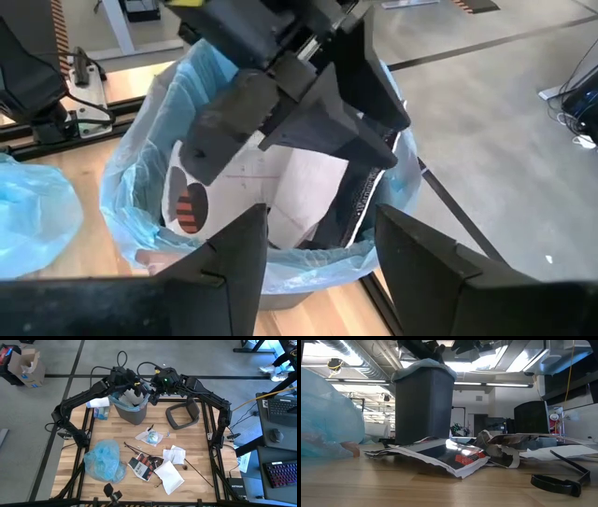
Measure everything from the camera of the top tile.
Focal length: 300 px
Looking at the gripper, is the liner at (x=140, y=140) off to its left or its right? Looks like left.
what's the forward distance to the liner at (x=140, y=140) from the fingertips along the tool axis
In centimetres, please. Roughly 13.1 centimetres ahead of the tips.
